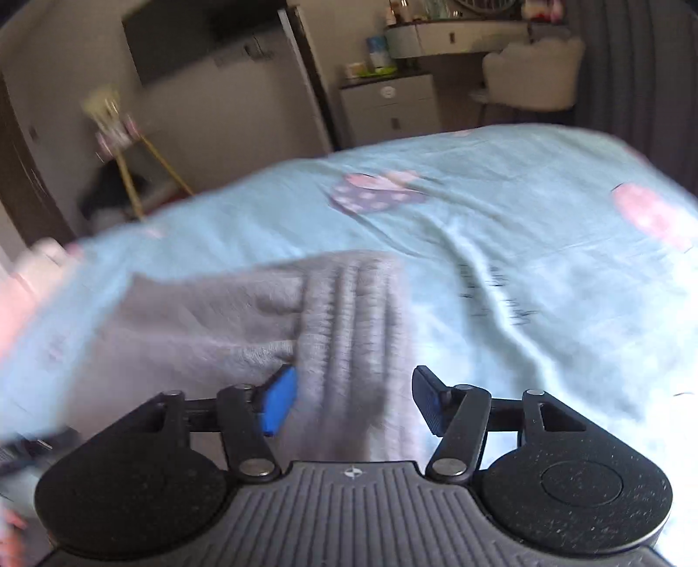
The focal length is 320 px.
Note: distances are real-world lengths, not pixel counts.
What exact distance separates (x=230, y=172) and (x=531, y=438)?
2164mm

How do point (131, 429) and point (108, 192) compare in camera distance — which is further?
point (108, 192)

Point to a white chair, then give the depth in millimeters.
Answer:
(532, 74), 889 millimeters

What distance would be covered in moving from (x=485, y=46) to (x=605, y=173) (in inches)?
45.55

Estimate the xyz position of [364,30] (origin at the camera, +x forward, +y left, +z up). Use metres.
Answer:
(1.268, -0.063, 1.371)

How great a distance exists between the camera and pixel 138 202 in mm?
1666

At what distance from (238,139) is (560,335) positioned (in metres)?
2.017

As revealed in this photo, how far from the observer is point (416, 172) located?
42.8 centimetres

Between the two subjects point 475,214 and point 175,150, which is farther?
point 175,150

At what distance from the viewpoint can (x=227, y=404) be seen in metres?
0.081

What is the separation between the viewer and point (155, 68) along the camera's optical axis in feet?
4.288

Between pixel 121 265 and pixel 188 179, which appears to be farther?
pixel 188 179

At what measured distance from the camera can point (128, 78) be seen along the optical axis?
4.454 feet

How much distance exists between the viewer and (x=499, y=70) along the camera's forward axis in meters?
0.952

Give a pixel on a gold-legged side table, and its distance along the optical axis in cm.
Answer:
(128,179), 153.1 cm

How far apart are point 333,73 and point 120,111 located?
4.224 feet

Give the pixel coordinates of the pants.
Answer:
[210, 319]

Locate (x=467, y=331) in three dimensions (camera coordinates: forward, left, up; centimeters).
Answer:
(24.4, -9.1, -2.8)

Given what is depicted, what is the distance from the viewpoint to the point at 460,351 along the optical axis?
234mm

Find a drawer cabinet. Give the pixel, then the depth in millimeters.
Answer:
[388,109], 1248 millimeters

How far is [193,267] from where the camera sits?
38.9 cm
